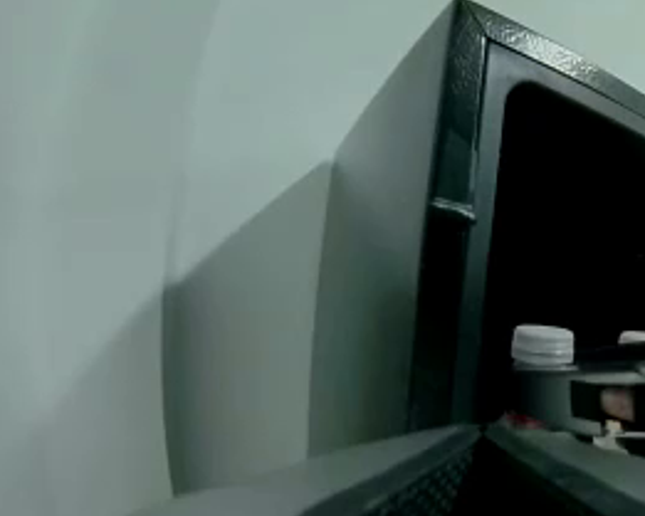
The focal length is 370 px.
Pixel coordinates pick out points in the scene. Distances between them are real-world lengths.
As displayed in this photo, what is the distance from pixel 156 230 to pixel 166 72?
17.1cm

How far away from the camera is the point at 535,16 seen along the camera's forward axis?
525 mm

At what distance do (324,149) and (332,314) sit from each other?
238 mm

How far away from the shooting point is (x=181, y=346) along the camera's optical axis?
490 mm

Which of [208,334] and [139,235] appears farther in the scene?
[208,334]

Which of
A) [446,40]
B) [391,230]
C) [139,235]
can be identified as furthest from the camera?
[139,235]

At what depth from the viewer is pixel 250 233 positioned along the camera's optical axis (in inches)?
19.46

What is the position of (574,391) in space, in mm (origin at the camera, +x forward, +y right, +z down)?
(151, 121, 70)

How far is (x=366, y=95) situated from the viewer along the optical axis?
1.645 feet

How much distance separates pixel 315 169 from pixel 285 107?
90 millimetres

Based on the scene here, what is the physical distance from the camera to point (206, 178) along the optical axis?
484 millimetres

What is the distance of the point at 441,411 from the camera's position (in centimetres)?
15.5

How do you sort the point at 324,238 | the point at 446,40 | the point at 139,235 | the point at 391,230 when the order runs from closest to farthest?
the point at 446,40 → the point at 391,230 → the point at 139,235 → the point at 324,238

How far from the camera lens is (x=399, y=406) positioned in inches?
6.47

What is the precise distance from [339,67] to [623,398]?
509 mm

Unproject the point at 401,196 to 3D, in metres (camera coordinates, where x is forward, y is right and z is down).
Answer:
(0.189, 0.039, -0.032)

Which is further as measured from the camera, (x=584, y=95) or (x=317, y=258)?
(x=317, y=258)

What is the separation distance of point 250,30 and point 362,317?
0.426m

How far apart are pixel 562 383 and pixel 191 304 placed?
43.4 centimetres

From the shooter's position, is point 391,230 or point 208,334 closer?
point 391,230

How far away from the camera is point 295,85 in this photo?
0.489m

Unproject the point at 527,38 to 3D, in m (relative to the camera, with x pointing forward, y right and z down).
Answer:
(0.160, 0.101, -0.121)

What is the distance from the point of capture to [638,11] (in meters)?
0.554
